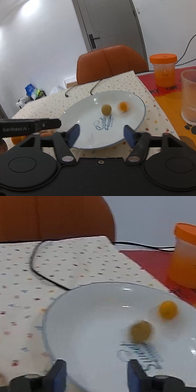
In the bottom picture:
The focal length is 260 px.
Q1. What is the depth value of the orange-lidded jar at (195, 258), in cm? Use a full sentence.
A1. The distance between the lens and the orange-lidded jar at (195, 258) is 44.3 centimetres.

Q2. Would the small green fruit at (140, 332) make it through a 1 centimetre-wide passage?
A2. No

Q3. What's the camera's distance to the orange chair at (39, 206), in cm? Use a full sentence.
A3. Measured from the camera, the orange chair at (39, 206) is 66.3 centimetres away.

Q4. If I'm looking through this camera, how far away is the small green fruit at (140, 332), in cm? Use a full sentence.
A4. The small green fruit at (140, 332) is at a depth of 28.8 centimetres.

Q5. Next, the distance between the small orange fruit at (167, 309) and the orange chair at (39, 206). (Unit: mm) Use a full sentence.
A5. The Euclidean distance from the small orange fruit at (167, 309) to the orange chair at (39, 206) measures 509 millimetres.

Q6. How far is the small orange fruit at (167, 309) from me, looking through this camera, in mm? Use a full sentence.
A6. The small orange fruit at (167, 309) is at a depth of 323 millimetres.

